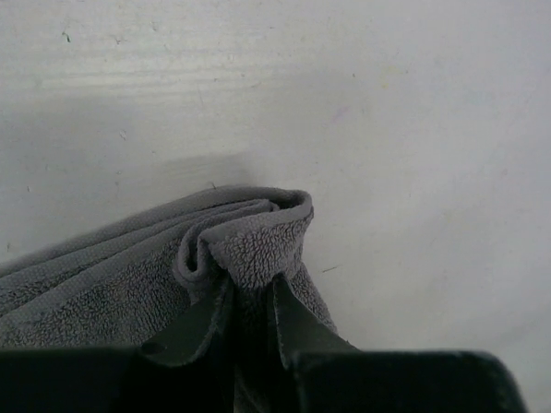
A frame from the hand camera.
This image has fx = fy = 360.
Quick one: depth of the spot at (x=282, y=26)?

That's 0.159 meters.

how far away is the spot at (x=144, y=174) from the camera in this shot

Roughly 0.147 meters from the viewpoint.

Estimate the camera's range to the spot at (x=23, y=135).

Its depth is about 0.126 meters.

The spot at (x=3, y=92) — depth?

I'd estimate 0.121 meters.

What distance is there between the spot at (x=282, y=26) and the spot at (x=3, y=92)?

The distance is about 0.110 meters.

